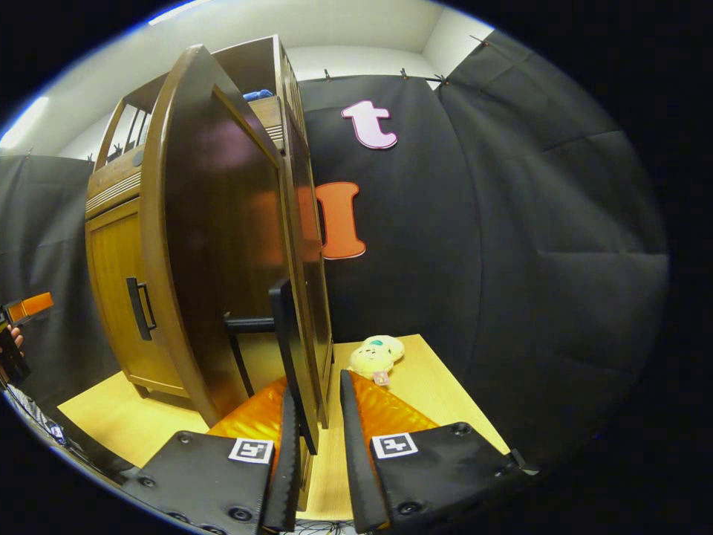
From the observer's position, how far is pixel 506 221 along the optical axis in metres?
0.758

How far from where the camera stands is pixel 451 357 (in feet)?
3.096

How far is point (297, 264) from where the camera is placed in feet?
1.146

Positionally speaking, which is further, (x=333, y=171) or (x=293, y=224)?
(x=333, y=171)

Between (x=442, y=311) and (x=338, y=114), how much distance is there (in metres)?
1.015

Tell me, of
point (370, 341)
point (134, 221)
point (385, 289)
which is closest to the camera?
point (134, 221)

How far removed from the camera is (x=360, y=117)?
2.662 feet

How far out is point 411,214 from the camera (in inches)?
34.69

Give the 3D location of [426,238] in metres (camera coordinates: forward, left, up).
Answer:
(0.892, -0.276, 0.125)

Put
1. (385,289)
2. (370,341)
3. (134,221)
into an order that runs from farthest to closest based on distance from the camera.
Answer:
(385,289) > (370,341) > (134,221)

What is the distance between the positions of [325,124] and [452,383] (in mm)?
1114

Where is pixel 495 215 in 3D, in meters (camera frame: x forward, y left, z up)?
(0.793, -0.553, 0.224)

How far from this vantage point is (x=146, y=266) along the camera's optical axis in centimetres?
7.9

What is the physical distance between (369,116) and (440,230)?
61.0 cm

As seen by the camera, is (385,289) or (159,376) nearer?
(159,376)

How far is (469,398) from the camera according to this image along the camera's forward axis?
1.521 feet

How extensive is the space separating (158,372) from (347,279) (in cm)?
73.5

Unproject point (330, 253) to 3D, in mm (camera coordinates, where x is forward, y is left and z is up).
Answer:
(895, 99, 59)

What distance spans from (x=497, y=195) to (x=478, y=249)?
262 millimetres

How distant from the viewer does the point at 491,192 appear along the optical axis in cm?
78.6

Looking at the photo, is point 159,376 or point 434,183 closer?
point 159,376

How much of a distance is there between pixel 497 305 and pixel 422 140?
807mm

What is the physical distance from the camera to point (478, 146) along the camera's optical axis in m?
0.763
